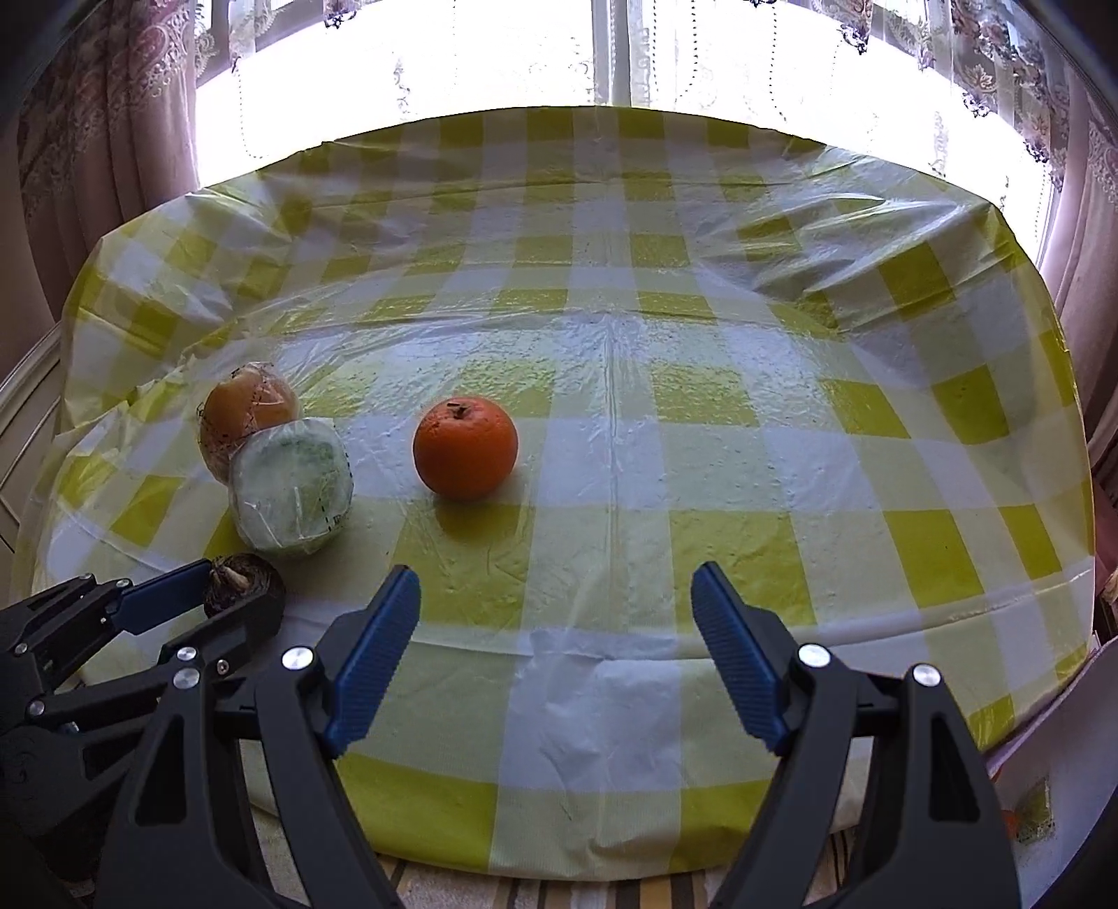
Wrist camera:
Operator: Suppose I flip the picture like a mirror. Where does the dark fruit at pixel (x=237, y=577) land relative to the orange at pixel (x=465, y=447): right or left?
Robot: right
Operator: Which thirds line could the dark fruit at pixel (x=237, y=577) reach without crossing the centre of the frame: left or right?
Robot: left
